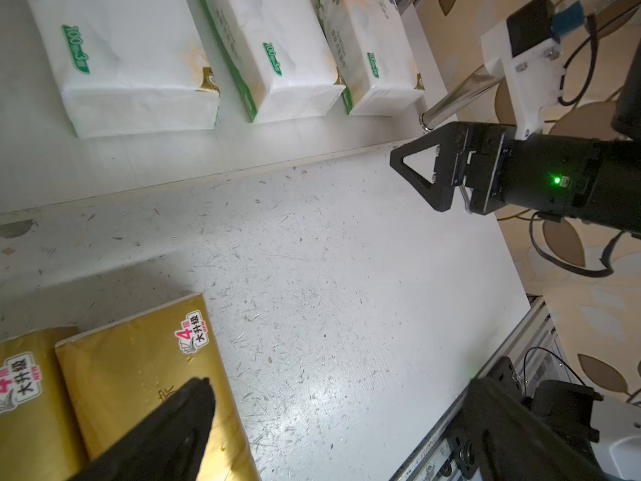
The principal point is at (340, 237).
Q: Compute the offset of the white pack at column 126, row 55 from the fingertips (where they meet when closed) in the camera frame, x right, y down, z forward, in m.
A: (-0.130, -0.155, 0.067)
